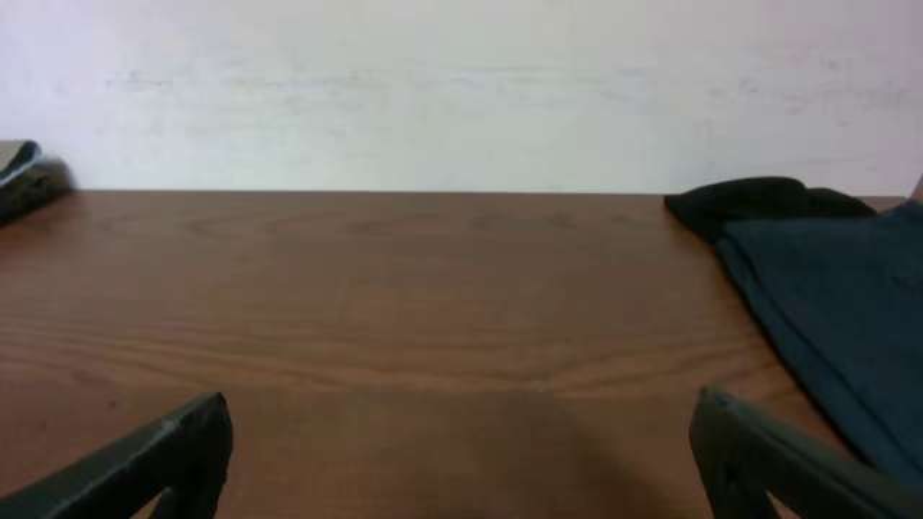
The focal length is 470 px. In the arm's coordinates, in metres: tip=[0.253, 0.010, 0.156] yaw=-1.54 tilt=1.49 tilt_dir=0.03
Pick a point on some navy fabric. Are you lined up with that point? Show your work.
Navy fabric: at (825, 274)
Going straight down, the gripper lands: below the picture
Offset right in the picture ≈ 0.305 m
Offset up in the picture ≈ 0.271 m
Picture right, in the arm's axes = (cos(yaw), sin(yaw)) = (cos(-1.54), sin(-1.54)) = (0.031, -1.000)
Picture up, in the arm's axes = (-sin(yaw), cos(yaw)) = (1.000, 0.031)
Move = offset right × picture right + offset up × picture up = 0.305 × (0.031, -1.000) + 0.271 × (1.000, 0.031) = (0.280, -0.297) m
New position = tip + move = (0.253, 0.010) + (0.280, -0.297) = (0.533, -0.287) m
Distance to move = √(0.280² + (-0.297)²) = 0.408 m
Lined up (within 0.02 m)? 0.408 ≥ 0.02, so no
